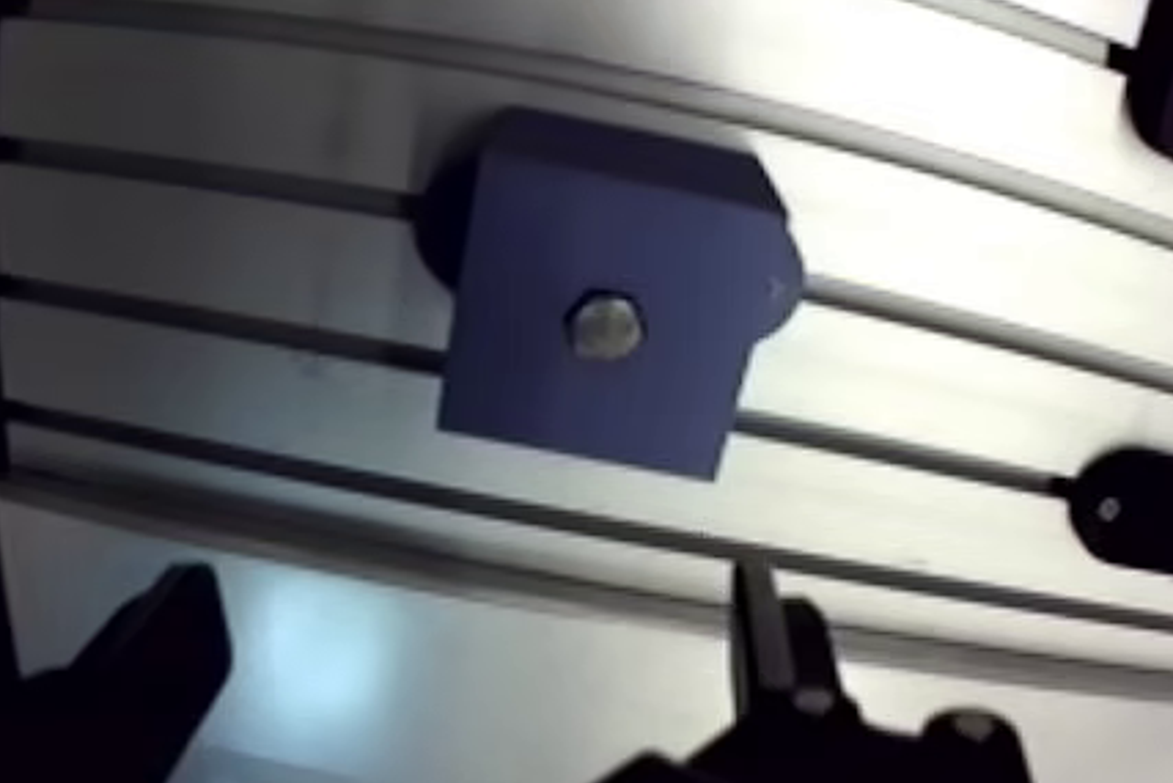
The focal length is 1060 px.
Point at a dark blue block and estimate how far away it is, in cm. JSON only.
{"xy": [583, 212], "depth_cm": 24.2}
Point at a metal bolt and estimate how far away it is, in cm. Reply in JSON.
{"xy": [602, 320], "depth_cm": 25.2}
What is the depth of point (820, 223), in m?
0.315
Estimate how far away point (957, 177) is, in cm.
31.3
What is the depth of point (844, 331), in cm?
33.3
